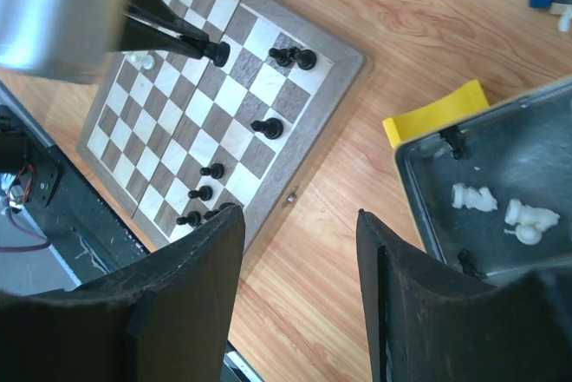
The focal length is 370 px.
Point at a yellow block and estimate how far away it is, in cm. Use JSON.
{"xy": [410, 125], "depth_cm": 29.4}
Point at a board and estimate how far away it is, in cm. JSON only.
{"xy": [175, 110], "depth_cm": 39.7}
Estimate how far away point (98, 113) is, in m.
0.459
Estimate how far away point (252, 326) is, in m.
0.387
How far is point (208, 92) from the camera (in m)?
0.375
